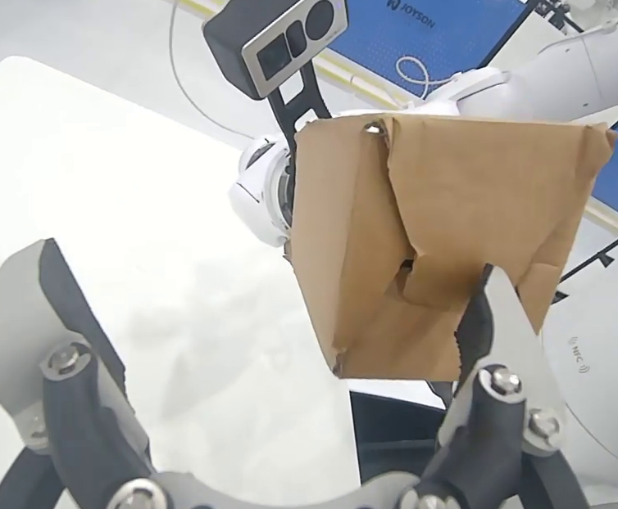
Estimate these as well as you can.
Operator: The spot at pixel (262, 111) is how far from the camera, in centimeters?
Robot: 219.0 centimeters
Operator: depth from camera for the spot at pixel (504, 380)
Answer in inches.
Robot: 3.3 inches
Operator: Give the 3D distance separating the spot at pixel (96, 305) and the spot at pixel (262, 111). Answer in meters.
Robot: 1.972 meters
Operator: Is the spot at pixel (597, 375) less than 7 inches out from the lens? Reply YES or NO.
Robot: NO
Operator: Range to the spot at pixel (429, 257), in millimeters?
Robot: 122 millimeters
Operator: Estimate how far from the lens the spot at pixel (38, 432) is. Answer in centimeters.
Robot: 7.3 centimeters
